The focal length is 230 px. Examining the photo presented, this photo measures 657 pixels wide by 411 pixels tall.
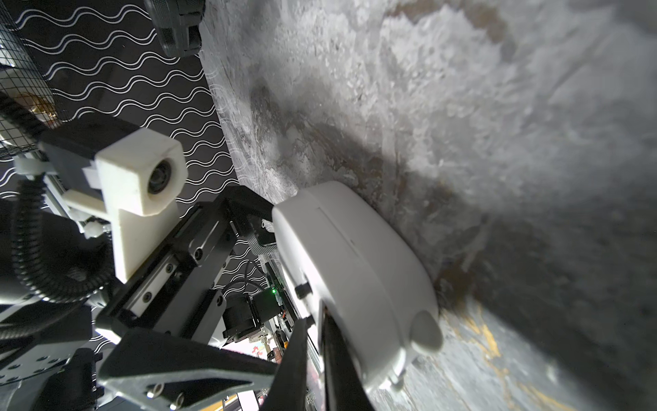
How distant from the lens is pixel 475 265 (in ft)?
0.23

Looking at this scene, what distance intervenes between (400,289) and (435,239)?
0.02 metres

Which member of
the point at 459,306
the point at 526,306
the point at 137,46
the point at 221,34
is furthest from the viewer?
the point at 137,46

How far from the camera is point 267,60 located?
158mm

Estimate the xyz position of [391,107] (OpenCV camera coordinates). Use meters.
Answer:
(0.025, -0.030, 0.078)

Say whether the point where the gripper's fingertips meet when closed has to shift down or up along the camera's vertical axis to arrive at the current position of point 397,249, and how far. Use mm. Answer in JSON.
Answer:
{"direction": "up", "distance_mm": 33}

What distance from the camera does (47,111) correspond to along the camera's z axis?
1.379ft

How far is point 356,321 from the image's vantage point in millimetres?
81

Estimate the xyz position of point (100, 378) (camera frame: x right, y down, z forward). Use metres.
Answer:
(-0.110, 0.084, 0.116)

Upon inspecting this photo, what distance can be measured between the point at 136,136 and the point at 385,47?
0.414ft

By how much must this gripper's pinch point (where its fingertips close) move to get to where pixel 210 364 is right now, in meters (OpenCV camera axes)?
(-0.060, 0.033, 0.031)

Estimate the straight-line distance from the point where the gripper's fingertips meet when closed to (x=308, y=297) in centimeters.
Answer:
2.1

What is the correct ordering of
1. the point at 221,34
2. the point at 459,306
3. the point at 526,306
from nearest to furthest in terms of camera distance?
the point at 526,306 < the point at 459,306 < the point at 221,34

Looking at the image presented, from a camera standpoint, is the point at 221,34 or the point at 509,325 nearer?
the point at 509,325

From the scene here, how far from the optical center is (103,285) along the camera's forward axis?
13.4 centimetres

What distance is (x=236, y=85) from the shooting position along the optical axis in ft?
0.88

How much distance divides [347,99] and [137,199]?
0.11 meters

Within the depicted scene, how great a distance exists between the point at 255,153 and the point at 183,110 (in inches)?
17.90

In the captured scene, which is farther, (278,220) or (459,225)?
(278,220)

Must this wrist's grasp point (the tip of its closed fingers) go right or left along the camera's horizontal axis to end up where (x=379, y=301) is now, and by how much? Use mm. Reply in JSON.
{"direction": "right", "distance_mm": 21}

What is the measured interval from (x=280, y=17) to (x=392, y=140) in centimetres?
9.5

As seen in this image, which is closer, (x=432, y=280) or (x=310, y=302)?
(x=432, y=280)

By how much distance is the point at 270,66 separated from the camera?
15.7cm

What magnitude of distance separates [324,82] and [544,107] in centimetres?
8.3

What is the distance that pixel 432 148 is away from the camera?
0.07m

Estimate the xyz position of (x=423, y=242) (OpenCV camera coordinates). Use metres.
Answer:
(0.039, 0.014, 0.085)

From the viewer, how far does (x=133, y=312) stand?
0.13 metres
